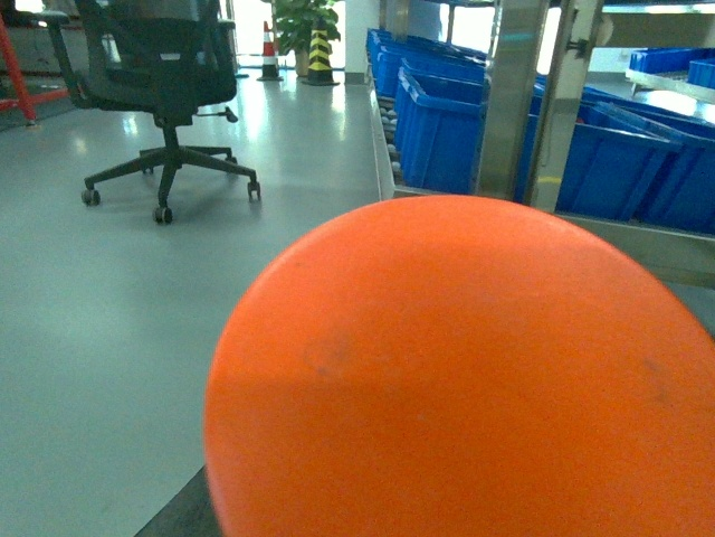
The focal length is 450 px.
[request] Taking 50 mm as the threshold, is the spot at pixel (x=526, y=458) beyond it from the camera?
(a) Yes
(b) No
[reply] a
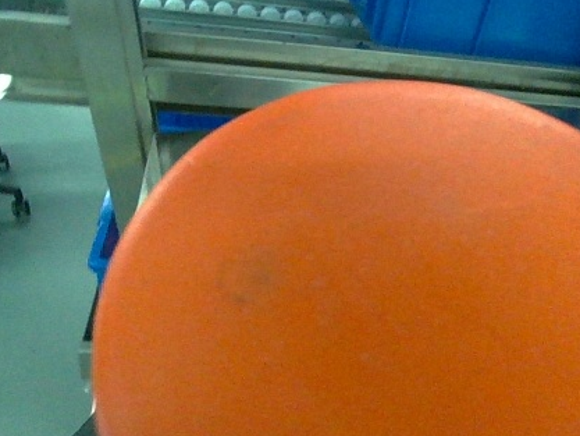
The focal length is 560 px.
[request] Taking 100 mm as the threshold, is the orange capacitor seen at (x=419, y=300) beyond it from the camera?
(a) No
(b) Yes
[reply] a
